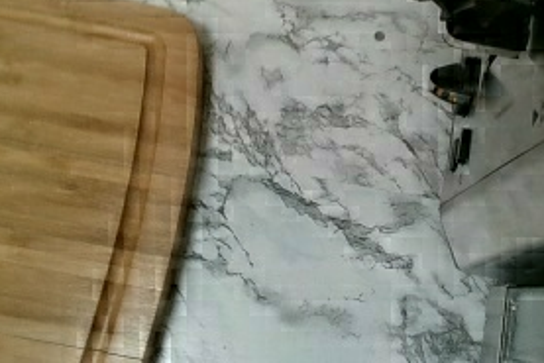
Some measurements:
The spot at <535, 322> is 86 millimetres above the countertop.
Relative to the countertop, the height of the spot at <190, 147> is 18 millimetres.
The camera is 307 millimetres above the countertop.
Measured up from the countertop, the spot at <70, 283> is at 19 millimetres.
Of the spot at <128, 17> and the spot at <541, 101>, the spot at <541, 101> is higher.
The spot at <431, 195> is 0 millimetres above the countertop.
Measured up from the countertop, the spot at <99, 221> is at 18 millimetres.
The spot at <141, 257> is 18 millimetres above the countertop.
